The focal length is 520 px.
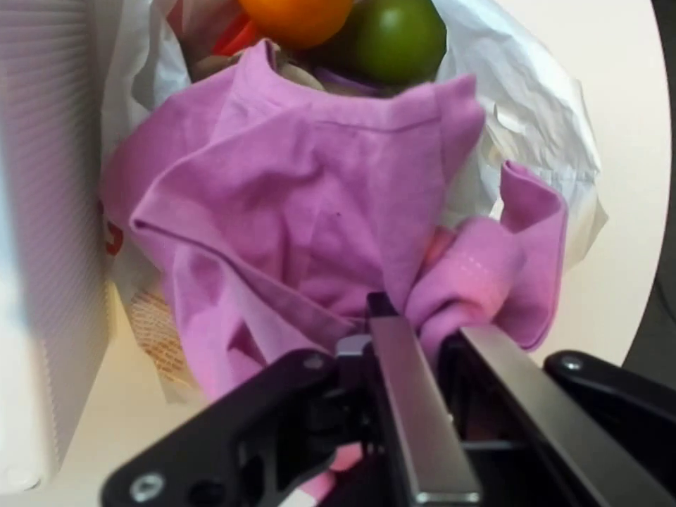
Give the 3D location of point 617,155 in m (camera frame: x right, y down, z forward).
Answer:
(0.246, -0.087, 0.469)

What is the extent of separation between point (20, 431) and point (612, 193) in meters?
0.496

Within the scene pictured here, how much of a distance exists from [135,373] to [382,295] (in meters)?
0.346

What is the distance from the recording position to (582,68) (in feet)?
1.408

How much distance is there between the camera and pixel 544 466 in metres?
0.089

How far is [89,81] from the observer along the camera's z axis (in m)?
0.325

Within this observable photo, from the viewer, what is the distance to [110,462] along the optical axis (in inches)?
18.68

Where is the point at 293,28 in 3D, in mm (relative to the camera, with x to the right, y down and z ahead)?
(-27, -135, 311)

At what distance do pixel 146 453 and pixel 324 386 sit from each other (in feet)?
0.130

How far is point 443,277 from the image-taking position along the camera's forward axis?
14.5 cm

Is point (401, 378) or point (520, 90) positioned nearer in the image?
point (401, 378)

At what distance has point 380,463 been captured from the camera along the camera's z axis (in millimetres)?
90

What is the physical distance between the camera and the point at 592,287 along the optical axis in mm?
527

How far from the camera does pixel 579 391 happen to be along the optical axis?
11.6 centimetres

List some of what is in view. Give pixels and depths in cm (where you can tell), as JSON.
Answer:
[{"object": "cloth", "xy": [319, 190]}, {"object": "green fruit", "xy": [400, 39], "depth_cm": 33.1}]

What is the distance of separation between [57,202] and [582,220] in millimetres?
293

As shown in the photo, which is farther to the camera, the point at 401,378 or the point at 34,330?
the point at 34,330
